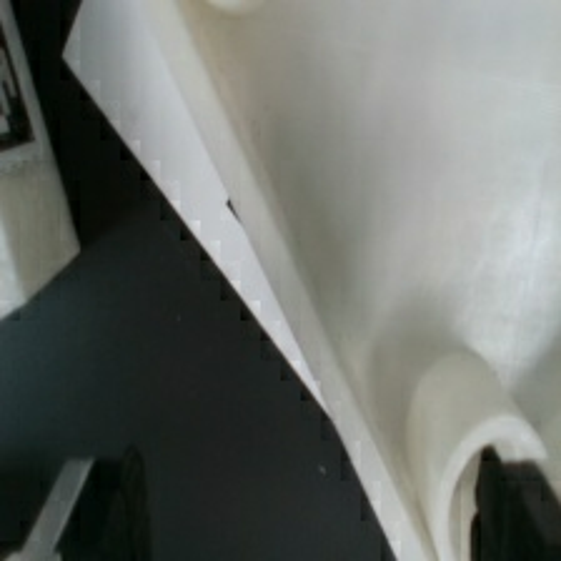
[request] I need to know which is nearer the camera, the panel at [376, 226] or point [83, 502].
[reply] The closer one is point [83, 502].
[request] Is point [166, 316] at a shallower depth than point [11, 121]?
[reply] no
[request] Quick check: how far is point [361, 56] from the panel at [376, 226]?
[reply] Roughly 1.1 inches.
